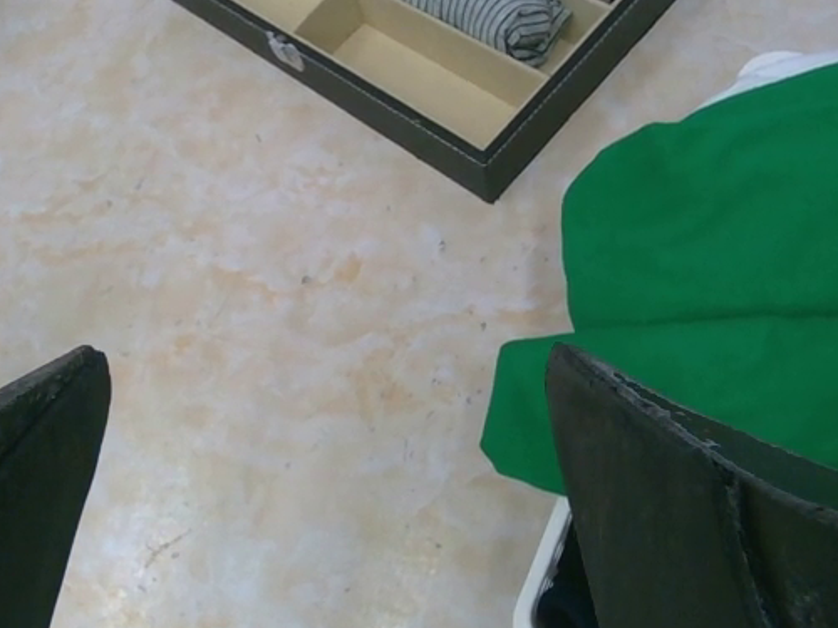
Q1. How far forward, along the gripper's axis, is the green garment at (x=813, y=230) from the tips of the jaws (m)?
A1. 0.083 m

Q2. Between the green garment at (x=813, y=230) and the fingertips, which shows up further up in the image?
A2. the green garment at (x=813, y=230)

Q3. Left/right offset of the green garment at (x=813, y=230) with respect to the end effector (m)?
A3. right 0.161 m

